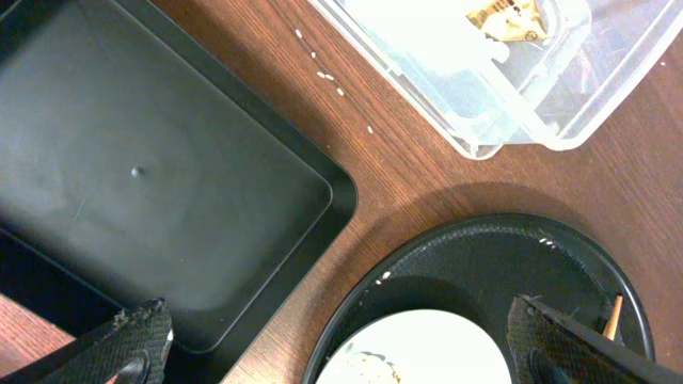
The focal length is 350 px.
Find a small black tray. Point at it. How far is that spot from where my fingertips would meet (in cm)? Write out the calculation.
Where the fingertips would meet: at (339, 315), depth: about 9.5 cm
Small black tray: at (176, 201), depth: about 25.3 cm
Forward = object depth - fingertip depth = 25.3 - 9.5 = 15.8 cm
Right of the fingertips: about -12.1 cm
Down from the fingertips: about -2.8 cm
Distance = sqrt(forward^2 + right^2 + down^2) = sqrt(15.8^2 + (-12.1)^2 + (-2.8)^2) = 20.1 cm
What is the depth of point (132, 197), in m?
0.246
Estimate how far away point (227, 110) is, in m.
0.259
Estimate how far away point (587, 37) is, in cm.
29.8
